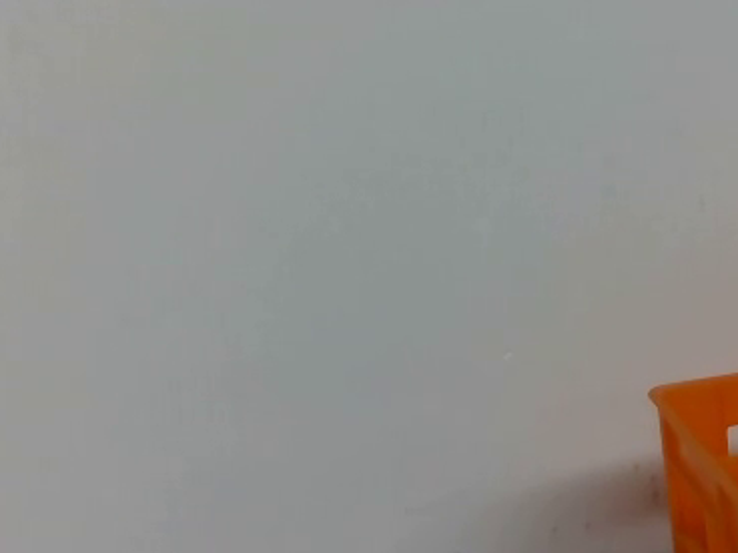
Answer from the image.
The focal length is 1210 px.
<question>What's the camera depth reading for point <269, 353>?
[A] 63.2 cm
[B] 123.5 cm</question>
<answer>A</answer>
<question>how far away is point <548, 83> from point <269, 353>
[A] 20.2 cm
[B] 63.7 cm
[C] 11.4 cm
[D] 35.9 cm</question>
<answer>A</answer>
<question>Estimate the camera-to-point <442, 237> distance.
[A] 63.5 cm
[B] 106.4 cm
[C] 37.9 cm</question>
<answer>A</answer>
